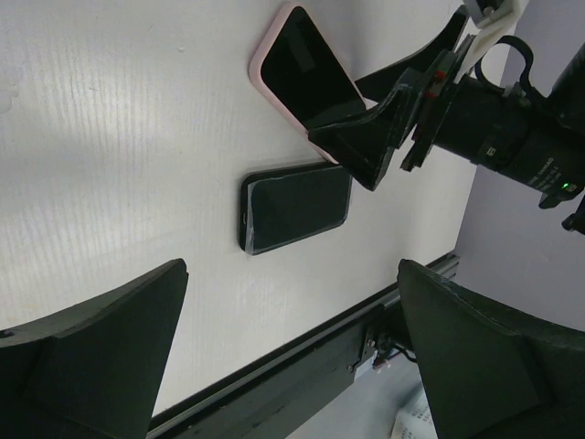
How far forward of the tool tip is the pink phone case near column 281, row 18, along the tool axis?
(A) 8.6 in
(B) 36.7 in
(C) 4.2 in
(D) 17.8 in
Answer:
A
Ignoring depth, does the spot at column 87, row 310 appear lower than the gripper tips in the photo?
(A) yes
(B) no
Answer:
A
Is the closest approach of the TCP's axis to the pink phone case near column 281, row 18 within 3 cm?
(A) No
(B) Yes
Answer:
B
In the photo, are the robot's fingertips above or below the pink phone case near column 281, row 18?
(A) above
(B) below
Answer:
B
